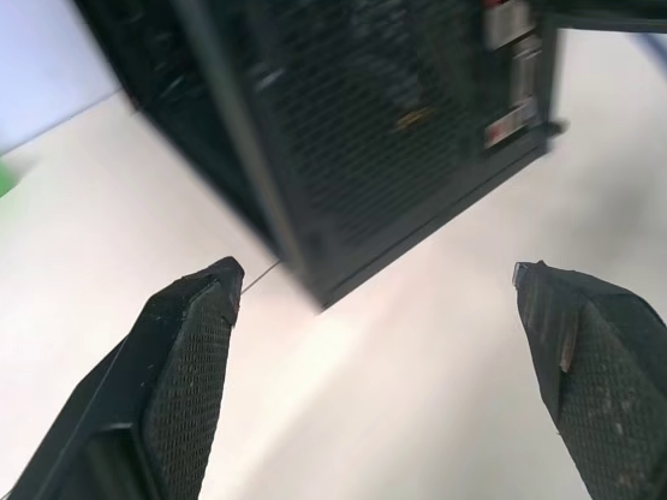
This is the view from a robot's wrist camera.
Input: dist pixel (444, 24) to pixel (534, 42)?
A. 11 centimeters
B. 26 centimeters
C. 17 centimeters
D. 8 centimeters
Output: D
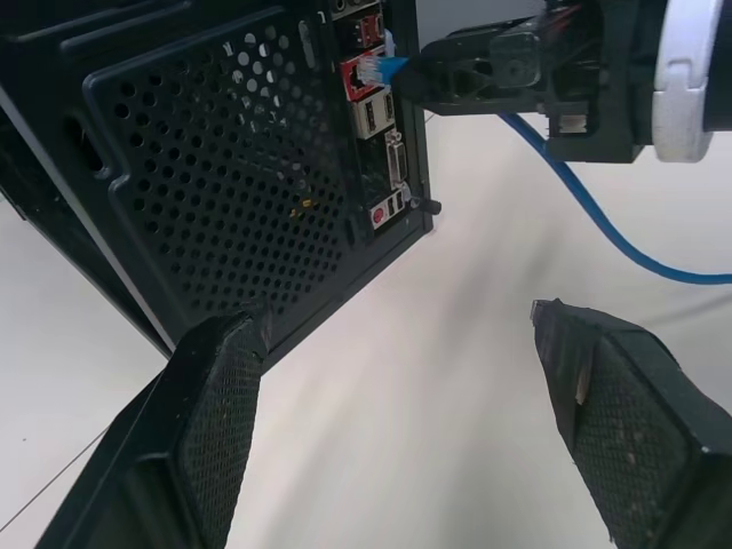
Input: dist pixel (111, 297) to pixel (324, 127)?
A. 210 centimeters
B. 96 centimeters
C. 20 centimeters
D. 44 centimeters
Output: C
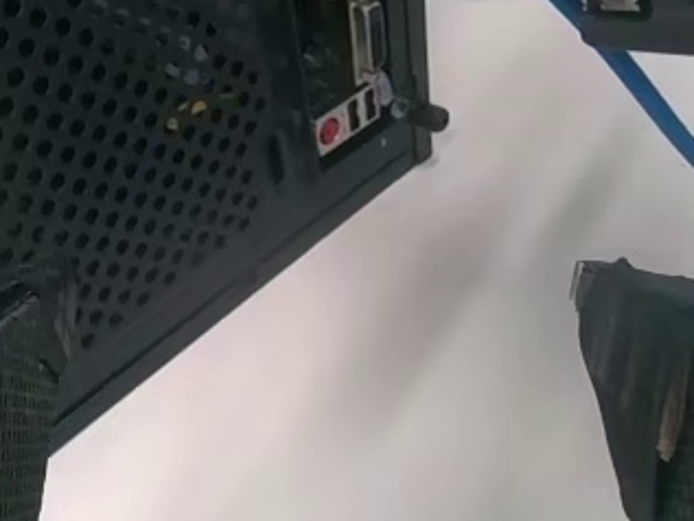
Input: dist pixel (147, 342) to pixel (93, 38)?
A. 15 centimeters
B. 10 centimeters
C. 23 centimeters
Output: B
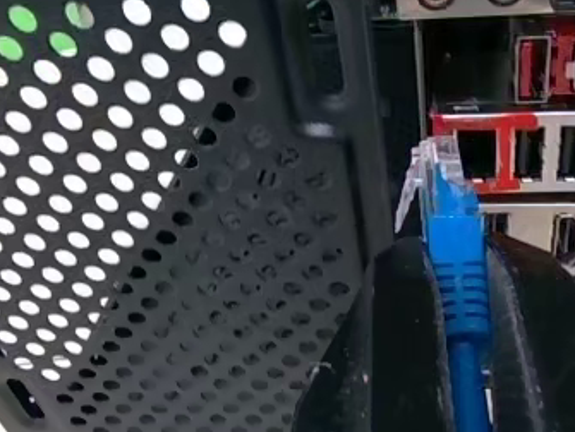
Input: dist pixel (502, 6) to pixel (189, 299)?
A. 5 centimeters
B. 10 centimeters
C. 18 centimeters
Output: B
